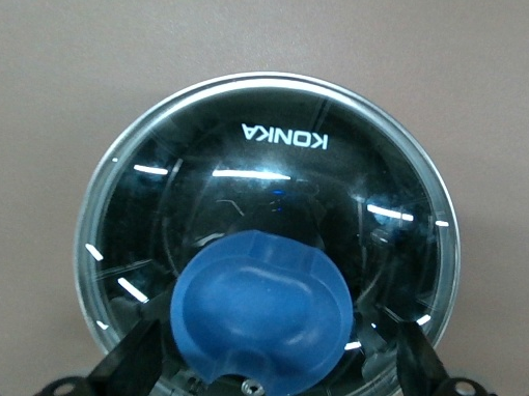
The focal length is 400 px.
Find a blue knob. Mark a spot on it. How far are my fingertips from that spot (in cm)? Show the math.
Where the fingertips would meet: pixel (280, 328), depth ≈ 16.4 cm
Blue knob: pixel (258, 323), depth ≈ 12.7 cm
Forward = object depth − fingertip depth = 12.7 − 16.4 = -3.7 cm
Right of the fingertips ≈ -0.5 cm
Down from the fingertips ≈ -1.5 cm
Distance = √(forward² + right² + down²) = √((-3.7)² + (-0.5)² + (-1.5)²) = 4.0 cm
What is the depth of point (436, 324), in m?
0.19
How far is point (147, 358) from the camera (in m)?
0.14
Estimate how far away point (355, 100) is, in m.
0.17
